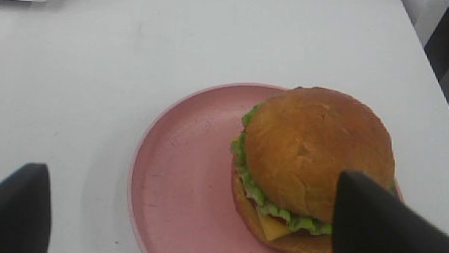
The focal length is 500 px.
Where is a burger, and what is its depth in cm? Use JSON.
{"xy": [314, 164], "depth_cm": 29.0}
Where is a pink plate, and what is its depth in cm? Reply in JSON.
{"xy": [198, 222], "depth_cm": 35.5}
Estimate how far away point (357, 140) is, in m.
0.293
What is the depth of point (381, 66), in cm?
49.1
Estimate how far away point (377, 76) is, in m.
0.481
